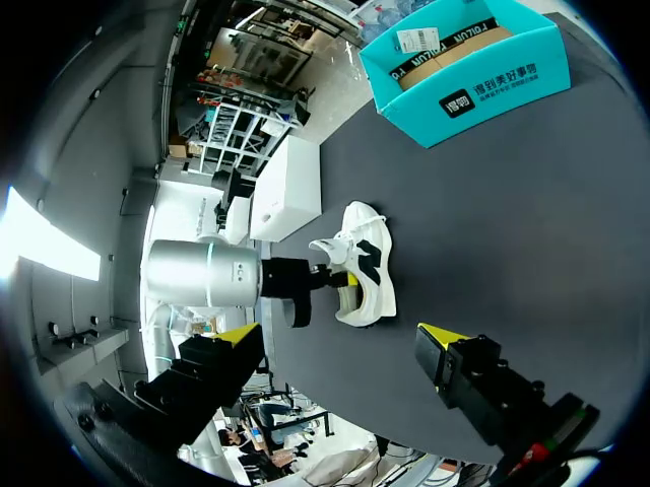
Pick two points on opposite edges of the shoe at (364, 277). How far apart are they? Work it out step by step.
Physical size ~ 23.6 cm
Edge pixels: (343, 221), (380, 317)
Apparent size = sqrt((380 - 343)**2 + (317 - 221)**2) = 103 px
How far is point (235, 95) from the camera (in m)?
2.268
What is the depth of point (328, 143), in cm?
72.9
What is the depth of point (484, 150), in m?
0.298
